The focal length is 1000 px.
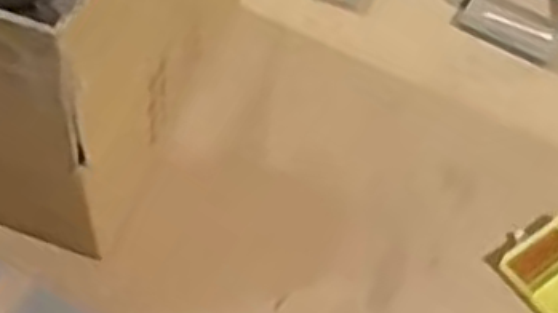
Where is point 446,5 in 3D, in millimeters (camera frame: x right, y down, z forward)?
(135, -122, 810)

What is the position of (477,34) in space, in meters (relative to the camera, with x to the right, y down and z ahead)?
(0.157, -0.097, 0.796)

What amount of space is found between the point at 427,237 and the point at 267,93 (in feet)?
0.529

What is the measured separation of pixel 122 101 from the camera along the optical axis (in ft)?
1.939

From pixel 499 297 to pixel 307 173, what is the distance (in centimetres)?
16.0

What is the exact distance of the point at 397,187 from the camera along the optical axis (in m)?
0.722

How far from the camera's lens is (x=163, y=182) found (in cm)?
70.1

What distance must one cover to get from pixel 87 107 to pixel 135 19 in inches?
2.19

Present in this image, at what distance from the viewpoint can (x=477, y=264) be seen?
69.3 cm

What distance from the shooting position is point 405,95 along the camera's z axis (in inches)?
30.02

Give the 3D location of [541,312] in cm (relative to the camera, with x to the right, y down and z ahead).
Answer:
(17.6, 10.5, 67.4)

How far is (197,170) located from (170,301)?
9.9 centimetres

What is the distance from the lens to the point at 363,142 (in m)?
0.741

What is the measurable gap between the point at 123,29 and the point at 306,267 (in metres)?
0.232

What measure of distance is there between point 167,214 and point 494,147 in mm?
245

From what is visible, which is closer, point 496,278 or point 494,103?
point 496,278

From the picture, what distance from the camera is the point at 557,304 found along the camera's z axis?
0.676 metres

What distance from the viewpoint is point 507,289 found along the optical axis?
683 mm

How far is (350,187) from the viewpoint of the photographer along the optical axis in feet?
2.362
